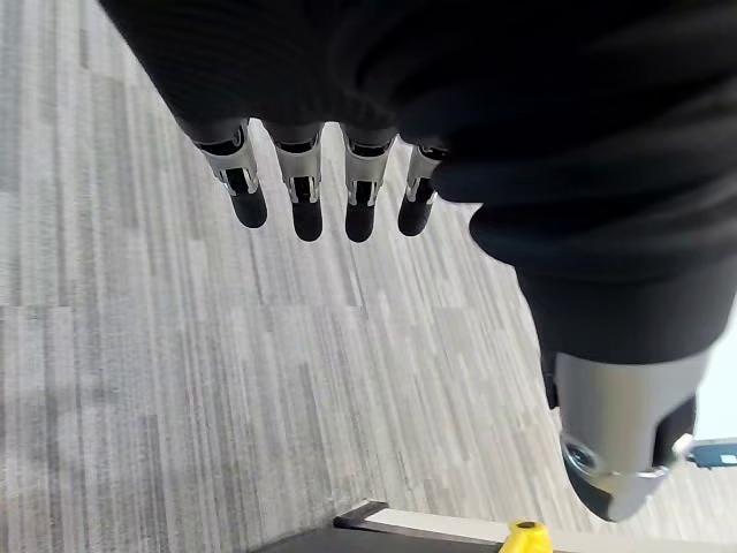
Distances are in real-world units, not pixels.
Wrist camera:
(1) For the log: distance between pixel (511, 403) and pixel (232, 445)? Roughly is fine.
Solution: 103 centimetres
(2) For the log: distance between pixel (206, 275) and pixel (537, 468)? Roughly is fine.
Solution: 129 centimetres
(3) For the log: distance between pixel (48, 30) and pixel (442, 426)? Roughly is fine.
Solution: 123 centimetres
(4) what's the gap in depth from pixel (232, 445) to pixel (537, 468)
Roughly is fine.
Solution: 66 centimetres
